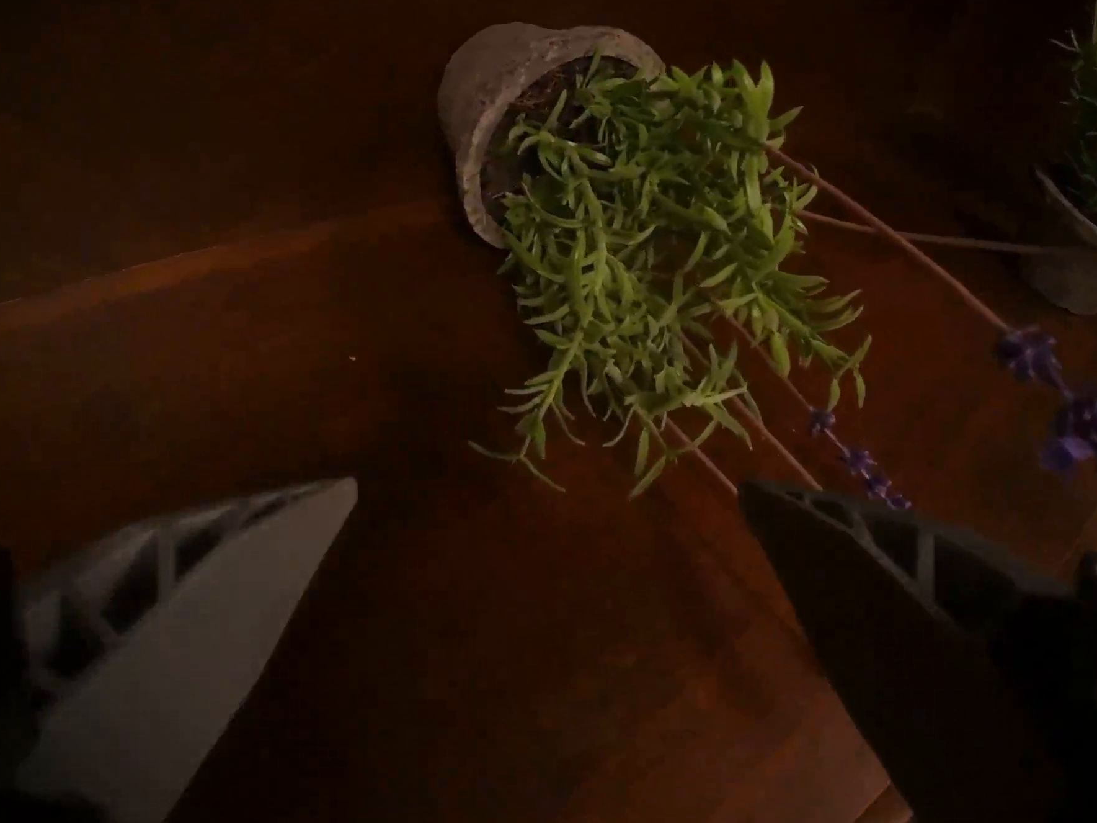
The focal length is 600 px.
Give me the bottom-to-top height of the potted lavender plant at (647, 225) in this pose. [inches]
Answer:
Roughly 4.0 inches.
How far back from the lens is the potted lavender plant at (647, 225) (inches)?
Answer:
Roughly 7.5 inches.
